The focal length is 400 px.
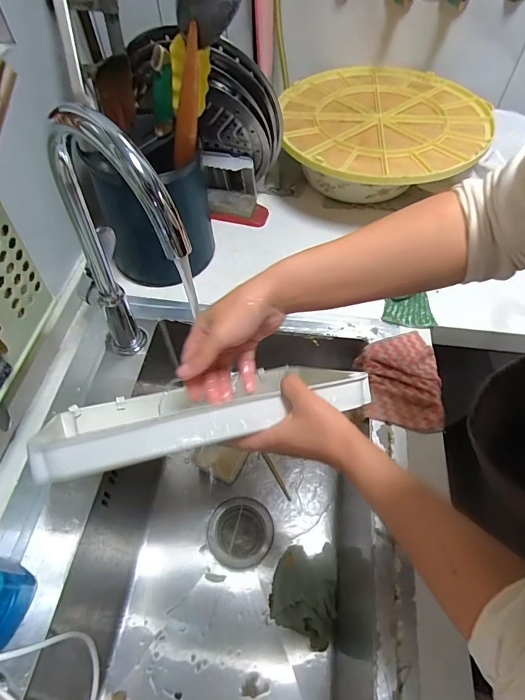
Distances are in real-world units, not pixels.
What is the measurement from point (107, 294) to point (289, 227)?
398mm

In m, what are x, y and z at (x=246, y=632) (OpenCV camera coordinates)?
(-0.025, 0.429, 0.614)

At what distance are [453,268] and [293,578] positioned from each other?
51.6 centimetres

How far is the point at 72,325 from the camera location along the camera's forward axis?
66.8 cm

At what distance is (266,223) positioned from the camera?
797mm

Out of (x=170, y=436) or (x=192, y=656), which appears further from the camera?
(x=192, y=656)

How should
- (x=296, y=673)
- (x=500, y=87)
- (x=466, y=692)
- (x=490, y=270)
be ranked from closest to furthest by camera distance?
1. (x=490, y=270)
2. (x=466, y=692)
3. (x=296, y=673)
4. (x=500, y=87)

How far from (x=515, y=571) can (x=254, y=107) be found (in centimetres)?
69.7

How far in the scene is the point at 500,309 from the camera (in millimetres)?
638

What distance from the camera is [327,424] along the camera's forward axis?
0.377 m

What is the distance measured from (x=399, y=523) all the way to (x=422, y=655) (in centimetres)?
22.6

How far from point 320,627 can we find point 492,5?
1116mm

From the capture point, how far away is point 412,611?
17.49 inches

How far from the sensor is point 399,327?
2.161 feet

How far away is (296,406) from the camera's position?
393mm

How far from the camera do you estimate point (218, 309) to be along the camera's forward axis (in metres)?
0.374

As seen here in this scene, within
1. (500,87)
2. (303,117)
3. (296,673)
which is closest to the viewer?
(296,673)

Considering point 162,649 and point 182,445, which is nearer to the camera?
point 182,445

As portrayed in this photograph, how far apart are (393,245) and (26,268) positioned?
0.403 meters

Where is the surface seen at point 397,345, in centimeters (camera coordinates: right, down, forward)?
(21.2, -0.7, 63.3)

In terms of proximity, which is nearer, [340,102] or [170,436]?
[170,436]

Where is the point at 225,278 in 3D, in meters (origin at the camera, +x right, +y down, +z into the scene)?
(-0.068, -0.131, 0.739)

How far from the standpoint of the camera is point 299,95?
0.823 metres
